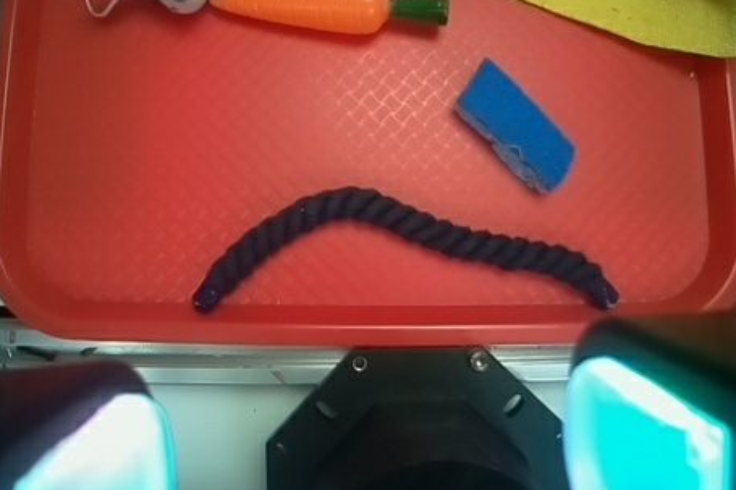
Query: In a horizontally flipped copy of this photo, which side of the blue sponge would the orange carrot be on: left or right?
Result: right
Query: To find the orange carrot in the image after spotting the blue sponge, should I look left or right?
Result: left
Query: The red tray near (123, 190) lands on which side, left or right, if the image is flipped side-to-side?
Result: right
